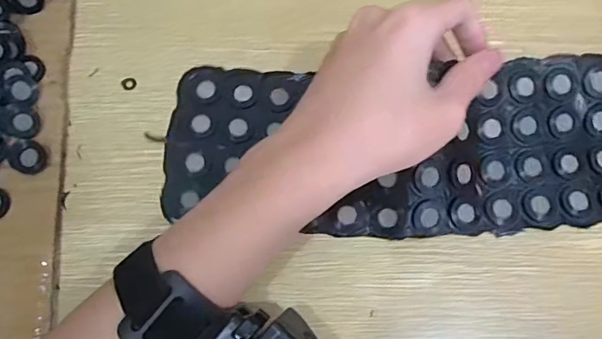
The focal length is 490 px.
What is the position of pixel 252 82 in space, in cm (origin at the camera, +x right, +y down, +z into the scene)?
(-3.0, -5.3, 29.8)

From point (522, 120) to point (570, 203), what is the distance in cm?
5.4

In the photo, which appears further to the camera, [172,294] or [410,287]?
[410,287]

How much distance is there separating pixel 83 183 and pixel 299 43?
15.8 centimetres

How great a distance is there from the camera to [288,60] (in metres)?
0.306

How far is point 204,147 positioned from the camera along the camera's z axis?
0.931 feet

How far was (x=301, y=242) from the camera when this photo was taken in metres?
0.273

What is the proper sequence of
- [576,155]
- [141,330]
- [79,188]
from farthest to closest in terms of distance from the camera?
1. [576,155]
2. [79,188]
3. [141,330]

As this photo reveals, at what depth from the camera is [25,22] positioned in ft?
0.946

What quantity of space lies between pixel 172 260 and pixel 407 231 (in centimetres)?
13.8

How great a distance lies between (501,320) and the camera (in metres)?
0.273

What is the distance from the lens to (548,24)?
0.337 meters

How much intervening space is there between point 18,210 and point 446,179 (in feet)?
0.786

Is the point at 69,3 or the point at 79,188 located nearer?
the point at 79,188

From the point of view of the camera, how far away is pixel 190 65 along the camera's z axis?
299 millimetres

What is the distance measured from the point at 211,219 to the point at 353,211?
0.098 metres

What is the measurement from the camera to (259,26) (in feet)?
1.040

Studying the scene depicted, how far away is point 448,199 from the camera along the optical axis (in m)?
0.278

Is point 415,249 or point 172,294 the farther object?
point 415,249

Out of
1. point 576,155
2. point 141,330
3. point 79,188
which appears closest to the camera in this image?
point 141,330

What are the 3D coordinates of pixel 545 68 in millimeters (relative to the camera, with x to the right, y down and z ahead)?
(141, -59, 299)

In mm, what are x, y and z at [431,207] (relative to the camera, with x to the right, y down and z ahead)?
(71, 21, 276)

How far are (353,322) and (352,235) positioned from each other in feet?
0.155
